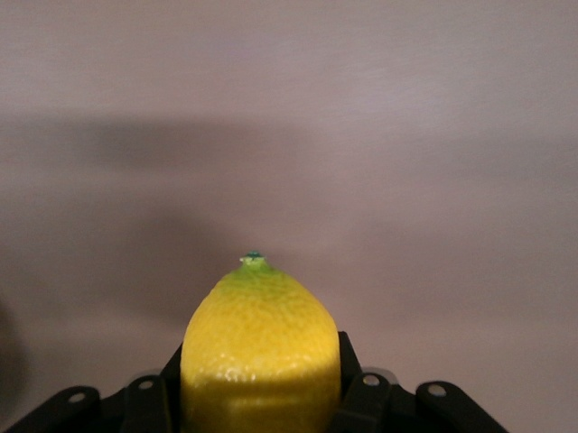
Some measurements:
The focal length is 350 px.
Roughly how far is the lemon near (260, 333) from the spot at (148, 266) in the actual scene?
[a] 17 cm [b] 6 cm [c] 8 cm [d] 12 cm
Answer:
a
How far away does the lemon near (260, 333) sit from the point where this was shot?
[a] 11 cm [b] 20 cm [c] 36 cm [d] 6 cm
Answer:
a
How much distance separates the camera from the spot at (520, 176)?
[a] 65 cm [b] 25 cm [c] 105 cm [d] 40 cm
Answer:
b
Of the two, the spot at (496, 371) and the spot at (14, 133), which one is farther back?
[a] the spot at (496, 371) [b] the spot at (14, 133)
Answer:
a
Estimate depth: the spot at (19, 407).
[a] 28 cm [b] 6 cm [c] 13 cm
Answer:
a
